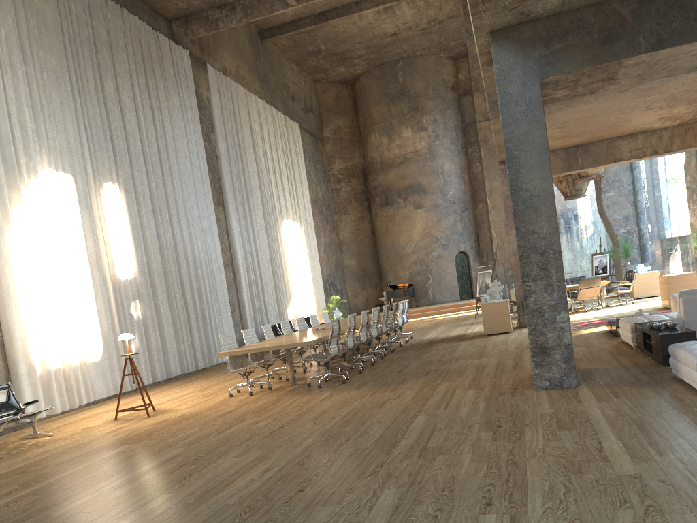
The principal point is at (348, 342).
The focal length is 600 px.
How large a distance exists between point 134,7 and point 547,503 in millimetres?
15735

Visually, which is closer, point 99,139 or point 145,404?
point 145,404

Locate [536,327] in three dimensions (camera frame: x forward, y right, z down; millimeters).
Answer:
(6506, 2040, -158)

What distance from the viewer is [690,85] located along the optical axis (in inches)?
379

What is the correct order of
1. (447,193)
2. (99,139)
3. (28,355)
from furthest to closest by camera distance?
(447,193) > (99,139) > (28,355)

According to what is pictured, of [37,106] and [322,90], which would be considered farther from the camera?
[322,90]

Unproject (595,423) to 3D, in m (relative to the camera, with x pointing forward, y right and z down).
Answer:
(4.89, 2.02, 0.67)

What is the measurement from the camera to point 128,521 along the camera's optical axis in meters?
4.20

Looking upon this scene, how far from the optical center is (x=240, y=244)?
18.1 meters

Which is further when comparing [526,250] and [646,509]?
[526,250]

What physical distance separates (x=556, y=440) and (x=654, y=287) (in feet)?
48.0

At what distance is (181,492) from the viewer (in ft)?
15.5

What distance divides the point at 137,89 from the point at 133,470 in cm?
1119

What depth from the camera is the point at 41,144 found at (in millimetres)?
10863

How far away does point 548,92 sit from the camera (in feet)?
22.2

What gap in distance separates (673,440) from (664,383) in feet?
6.77

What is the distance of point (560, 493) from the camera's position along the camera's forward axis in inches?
139

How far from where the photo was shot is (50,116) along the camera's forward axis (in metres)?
11.2

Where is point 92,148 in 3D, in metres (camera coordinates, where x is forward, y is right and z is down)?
(12.25, -5.23, -3.96)

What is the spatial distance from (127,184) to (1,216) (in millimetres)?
3752

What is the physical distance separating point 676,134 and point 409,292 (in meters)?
14.9

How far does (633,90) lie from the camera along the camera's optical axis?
939cm

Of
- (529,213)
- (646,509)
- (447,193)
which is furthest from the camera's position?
(447,193)
